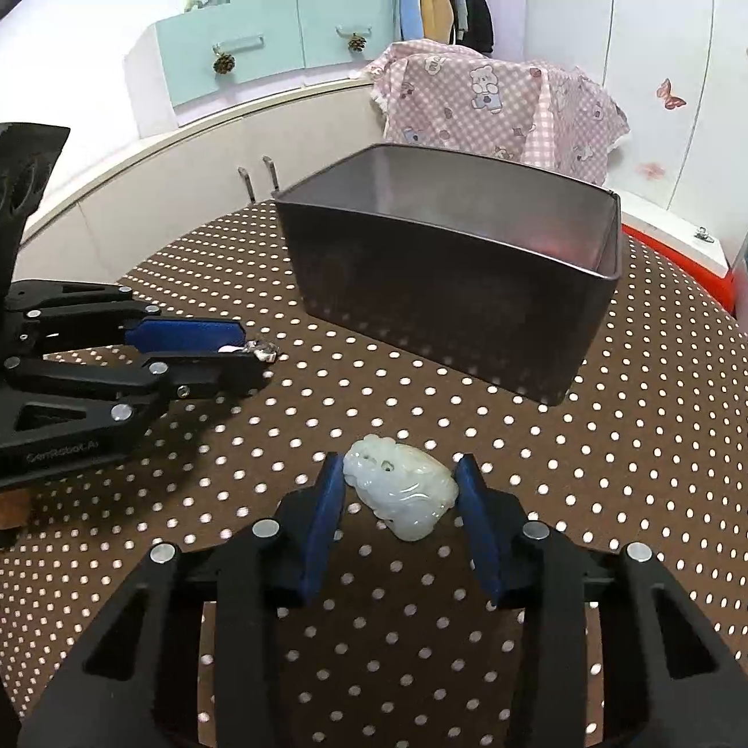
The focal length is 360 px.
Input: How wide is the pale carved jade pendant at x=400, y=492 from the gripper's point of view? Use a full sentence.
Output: The true width of the pale carved jade pendant at x=400, y=492 is 28 millimetres.
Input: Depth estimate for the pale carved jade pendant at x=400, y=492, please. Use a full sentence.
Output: From the lens, the pale carved jade pendant at x=400, y=492 is about 115 millimetres away.
